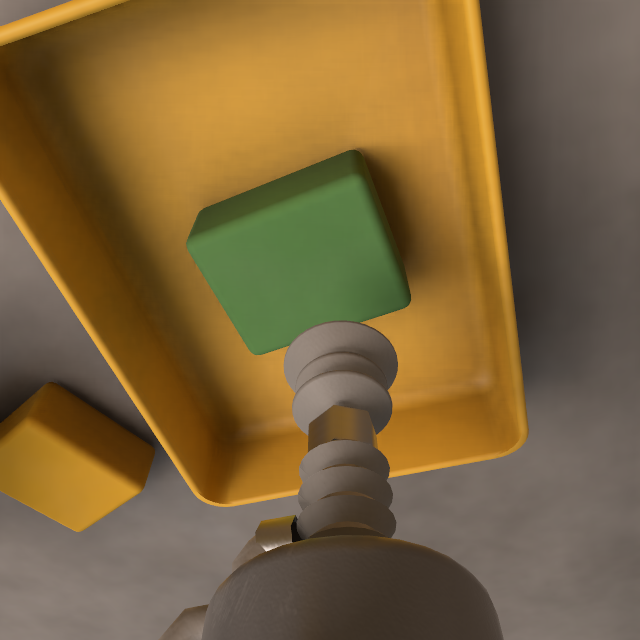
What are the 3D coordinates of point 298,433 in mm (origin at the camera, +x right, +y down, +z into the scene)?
(-8, 42, 209)

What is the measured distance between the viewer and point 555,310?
7.40 inches

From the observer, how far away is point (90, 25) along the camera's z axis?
0.135 meters

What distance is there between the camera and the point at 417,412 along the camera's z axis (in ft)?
0.657

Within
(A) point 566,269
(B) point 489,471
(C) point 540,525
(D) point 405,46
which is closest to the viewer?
(D) point 405,46

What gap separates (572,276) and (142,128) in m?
0.136

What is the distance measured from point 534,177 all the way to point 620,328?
67 mm

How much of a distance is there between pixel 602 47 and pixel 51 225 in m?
0.145

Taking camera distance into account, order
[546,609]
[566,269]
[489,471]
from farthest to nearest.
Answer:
[546,609] > [489,471] > [566,269]

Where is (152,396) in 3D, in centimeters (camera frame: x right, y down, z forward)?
(-5.1, 2.3, 17.2)

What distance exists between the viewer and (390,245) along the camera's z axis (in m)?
0.147

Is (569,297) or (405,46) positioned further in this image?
(569,297)

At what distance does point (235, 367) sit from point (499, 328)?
0.089 m

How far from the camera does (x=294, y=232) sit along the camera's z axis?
0.143 m

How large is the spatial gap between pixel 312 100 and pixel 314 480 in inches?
3.86

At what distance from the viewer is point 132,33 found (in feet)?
0.450

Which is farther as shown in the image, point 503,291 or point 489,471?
point 489,471

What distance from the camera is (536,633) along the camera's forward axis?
31.2 centimetres

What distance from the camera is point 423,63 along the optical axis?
0.141m

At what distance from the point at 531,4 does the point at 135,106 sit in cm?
10.1

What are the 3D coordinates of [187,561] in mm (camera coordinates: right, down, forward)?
(-64, 116, 274)

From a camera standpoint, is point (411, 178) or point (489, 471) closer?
point (411, 178)

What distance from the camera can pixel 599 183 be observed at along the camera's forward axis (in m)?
0.162
